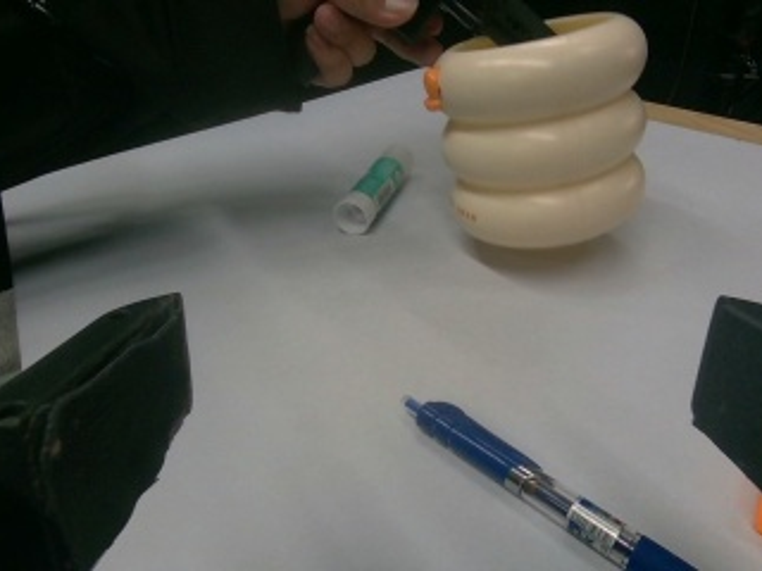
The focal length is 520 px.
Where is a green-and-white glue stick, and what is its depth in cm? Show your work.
Location: (375, 189)
Edges: (361, 179), (389, 205)
Apparent span = sqrt((389 - 361)^2 + (205 - 179)^2) = 38 px
True span ≈ 2.6 cm
Depth = focal length * true span / apparent span = 520 * 2.6 / 38 = 35.6 cm
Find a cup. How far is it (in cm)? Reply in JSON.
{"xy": [544, 132], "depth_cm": 23.1}
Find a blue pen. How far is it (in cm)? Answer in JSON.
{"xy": [527, 474], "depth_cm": 17.7}
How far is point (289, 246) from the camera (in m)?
0.341
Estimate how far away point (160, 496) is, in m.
0.196
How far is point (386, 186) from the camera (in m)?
0.357
